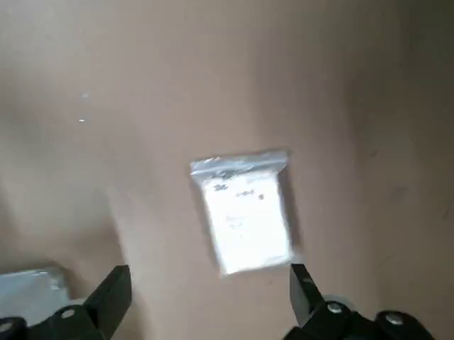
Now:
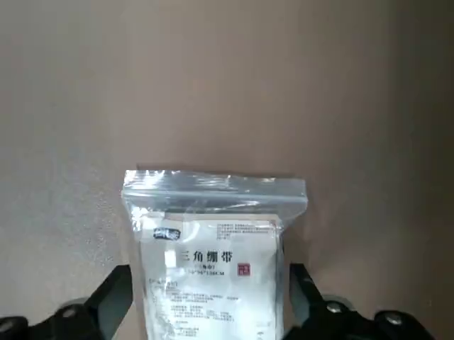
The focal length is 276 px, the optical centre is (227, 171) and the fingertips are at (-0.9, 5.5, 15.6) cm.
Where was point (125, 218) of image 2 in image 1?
[195, 187]
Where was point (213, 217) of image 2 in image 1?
[241, 176]
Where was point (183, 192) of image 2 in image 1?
[225, 166]
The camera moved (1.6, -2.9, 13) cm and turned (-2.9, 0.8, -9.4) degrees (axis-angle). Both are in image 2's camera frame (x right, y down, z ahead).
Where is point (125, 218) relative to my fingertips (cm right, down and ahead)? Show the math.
In image 1: (195, 187)
Lens distortion: small
Corrected for the turn = (195, 187) rotated by (2.9, -0.8, 9.4) degrees = (190, 167)
Disparity in x = 190 - 125 = 65 px
Pixels from centre = 190 - 227 = -37 px
Depth = (focal length * move right - pixels from centre * move ahead) / disparity = (276 * 1.6 - (-37) * 13) / 65 = (441.6 - (-481)) / 65 = 922.6 / 65 = 14.2 cm
Right of the camera = (x - centre x) * depth / focal length = (125 - 227) * 14.2 / 276 = -5.2 cm
Down from the camera = (y - centre y) * depth / focal length = (218 - 171) * 14.2 / 276 = 2.4 cm
Offset = (right, down, depth) - fingertips = (-5.2, 2.4, 14.2) - (-0.9, 5.5, 15.6) = (-4.3, -3.1, -1.4) cm
Is that point where the fingertips would close? no
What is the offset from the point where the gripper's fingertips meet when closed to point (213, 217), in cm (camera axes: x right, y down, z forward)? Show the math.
In image 1: (241, 176)
Lens distortion: small
Corrected for the turn = (241, 176) rotated by (2.9, -0.8, 9.4) degrees = (237, 164)
Disparity in y = 164 - 217 = -53 px
Pixels from centre = 164 - 171 = -7 px
Depth = (focal length * move down - pixels from centre * move ahead) / disparity = (276 * (-2.9) - (-7) * 13) / (-53) = (-800.4 - (-91)) / (-53) = -709.4 / (-53) = 13.4 cm
Right of the camera = (x - centre x) * depth / focal length = (213 - 227) * 13.4 / 276 = -0.7 cm
Down from the camera = (y - centre y) * depth / focal length = (217 - 171) * 13.4 / 276 = 2.2 cm
Offset = (right, down, depth) - fingertips = (-0.7, 2.2, 13.4) - (-0.9, 5.5, 15.6) = (0.2, -3.3, -2.2) cm
Is that point where the fingertips would close? no
